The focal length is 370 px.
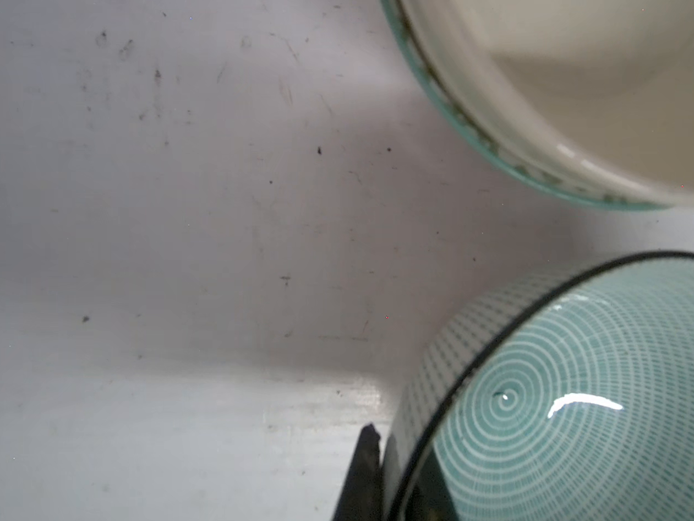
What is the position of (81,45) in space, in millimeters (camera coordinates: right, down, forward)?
(-81, -63, 121)

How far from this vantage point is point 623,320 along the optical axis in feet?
0.33

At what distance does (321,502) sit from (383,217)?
101mm

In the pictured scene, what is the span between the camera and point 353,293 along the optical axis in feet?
0.43

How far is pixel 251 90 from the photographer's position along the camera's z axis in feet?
0.40

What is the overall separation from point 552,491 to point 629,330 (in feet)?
0.19

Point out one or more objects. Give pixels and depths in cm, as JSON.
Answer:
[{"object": "teal bowl", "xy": [608, 423], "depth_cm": 11.8}]

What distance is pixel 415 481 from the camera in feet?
0.24

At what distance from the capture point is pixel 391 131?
121mm

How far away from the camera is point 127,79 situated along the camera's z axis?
0.401ft

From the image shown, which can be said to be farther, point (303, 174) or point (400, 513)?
point (303, 174)

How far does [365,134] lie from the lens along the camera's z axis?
0.12 metres

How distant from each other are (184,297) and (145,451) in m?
0.05

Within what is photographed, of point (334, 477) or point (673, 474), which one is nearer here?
point (673, 474)

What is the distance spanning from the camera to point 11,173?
0.13 metres

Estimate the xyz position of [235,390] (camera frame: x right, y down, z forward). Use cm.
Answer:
(-3.8, 4.2, 13.9)

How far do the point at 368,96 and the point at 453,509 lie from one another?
4.20 inches

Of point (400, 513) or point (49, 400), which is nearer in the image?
point (400, 513)
